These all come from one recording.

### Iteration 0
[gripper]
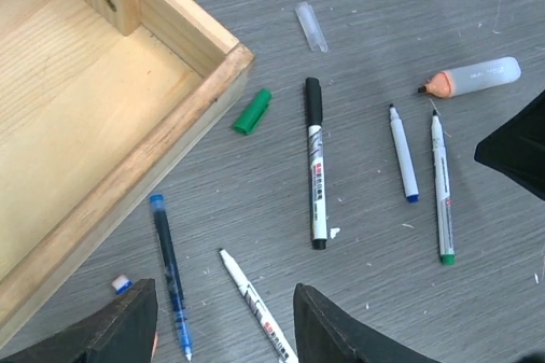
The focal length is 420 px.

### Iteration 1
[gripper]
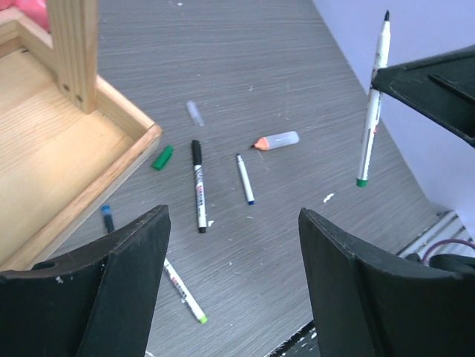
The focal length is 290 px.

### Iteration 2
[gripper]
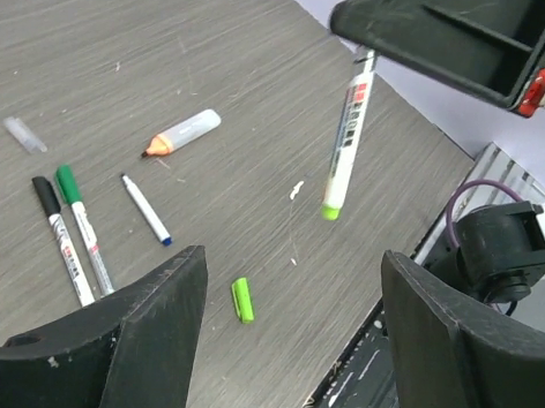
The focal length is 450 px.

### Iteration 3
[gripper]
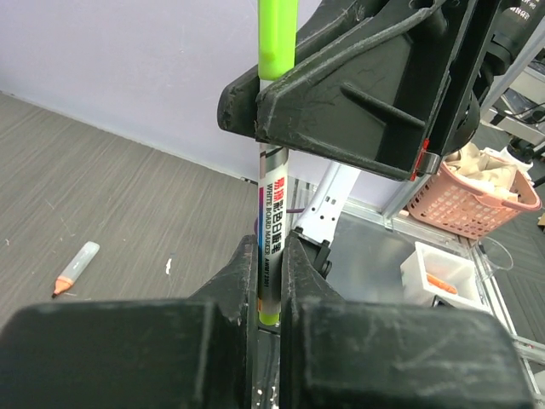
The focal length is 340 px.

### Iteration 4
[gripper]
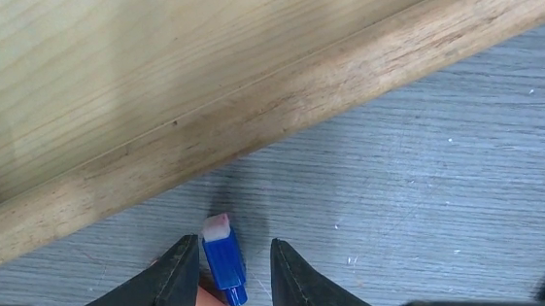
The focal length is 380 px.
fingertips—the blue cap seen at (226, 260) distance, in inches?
0.4 in.
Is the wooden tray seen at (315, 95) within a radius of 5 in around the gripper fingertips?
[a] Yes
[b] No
[a]
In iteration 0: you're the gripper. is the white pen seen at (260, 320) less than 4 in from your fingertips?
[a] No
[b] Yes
[a]
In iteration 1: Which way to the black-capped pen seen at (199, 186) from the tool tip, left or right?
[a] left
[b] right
[a]
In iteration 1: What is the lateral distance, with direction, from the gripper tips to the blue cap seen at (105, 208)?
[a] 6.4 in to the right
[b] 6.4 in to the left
[b]
